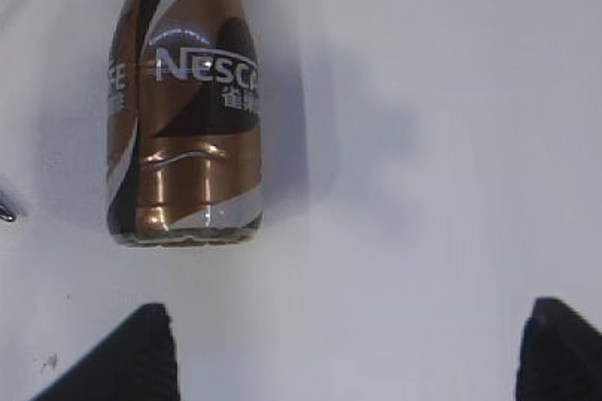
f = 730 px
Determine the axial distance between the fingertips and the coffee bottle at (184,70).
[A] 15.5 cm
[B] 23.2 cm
[A] 15.5 cm
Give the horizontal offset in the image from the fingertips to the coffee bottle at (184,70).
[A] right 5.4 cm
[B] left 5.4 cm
[B] left 5.4 cm
